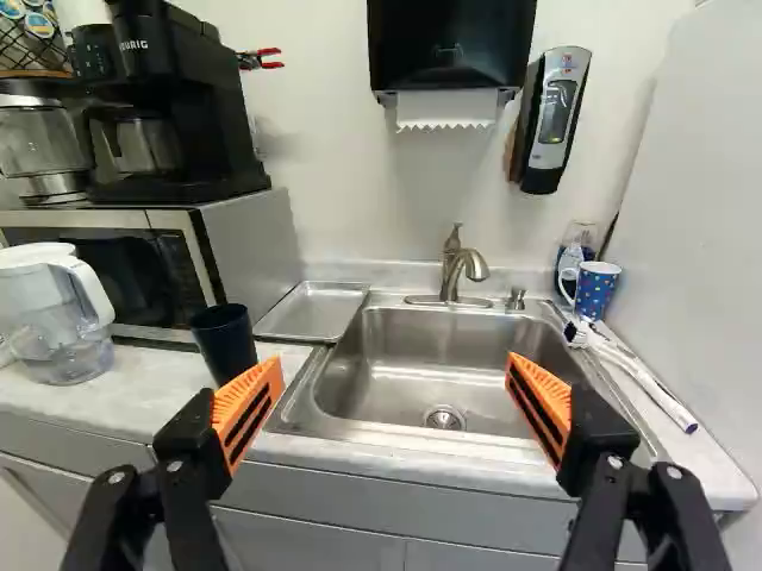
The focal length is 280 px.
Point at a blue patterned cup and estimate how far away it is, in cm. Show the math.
Location: (597, 278)
Opposite edges: (575, 311), (595, 261)
Span in the image = √((595 - 575)² + (311 - 261)²) = 54 px
True span ≈ 12.5 cm
Depth = focal length · true span / span in the image = 280 · 12.5 / 54 = 64.8 cm
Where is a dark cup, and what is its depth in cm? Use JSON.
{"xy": [231, 351], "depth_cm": 42.5}
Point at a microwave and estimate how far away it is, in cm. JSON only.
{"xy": [168, 262], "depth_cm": 51.7}
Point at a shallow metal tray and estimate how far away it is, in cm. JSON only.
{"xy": [318, 309], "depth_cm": 74.3}
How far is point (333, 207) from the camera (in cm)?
81.8
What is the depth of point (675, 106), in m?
0.508
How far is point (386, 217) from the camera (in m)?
0.810
